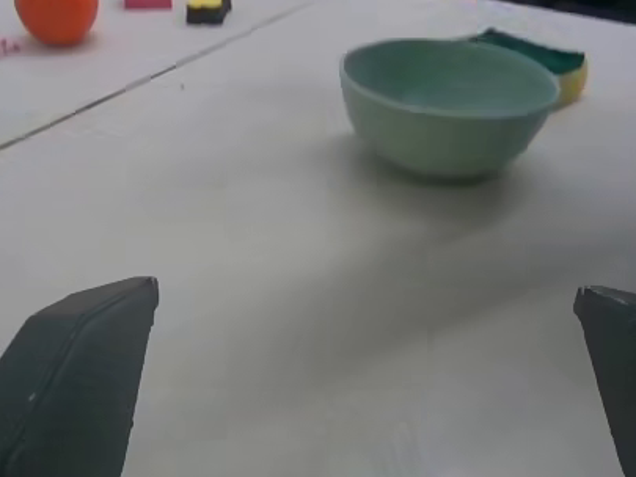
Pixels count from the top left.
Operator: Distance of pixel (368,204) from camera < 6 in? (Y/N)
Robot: N
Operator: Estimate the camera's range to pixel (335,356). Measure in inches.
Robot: 9.6 in
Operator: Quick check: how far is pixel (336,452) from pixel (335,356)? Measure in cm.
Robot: 4.4 cm
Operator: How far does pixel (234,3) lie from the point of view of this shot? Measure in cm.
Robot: 66.2 cm
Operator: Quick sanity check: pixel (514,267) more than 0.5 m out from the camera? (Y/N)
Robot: N
